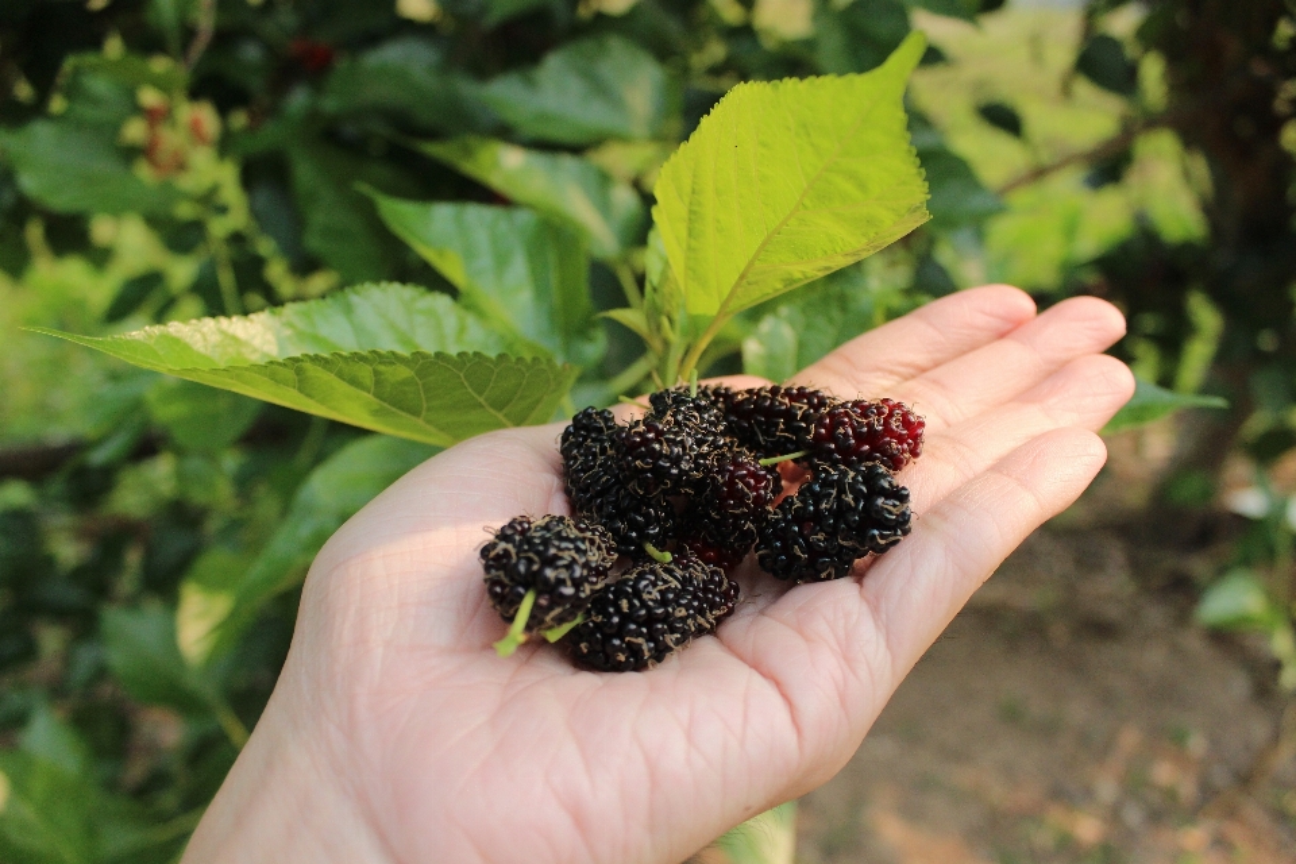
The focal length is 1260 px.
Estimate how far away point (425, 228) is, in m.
0.24
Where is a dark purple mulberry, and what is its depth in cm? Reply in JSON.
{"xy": [651, 614], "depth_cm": 20.5}
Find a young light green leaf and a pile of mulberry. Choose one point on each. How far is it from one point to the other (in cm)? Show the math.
Young light green leaf: at (358, 362), depth ≈ 19.4 cm
Pile of mulberry: at (697, 516), depth ≈ 23.4 cm
Difference in the image plane ≈ 6.0 cm
Depth difference = 23.4 - 19.4 = 4.0 cm
Distance = sqrt(difference in the image plane^2 + depth difference^2) = sqrt(6.0^2 + 4.0^2) = 7.2 cm
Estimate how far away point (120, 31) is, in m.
0.29
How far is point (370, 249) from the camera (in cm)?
26.9
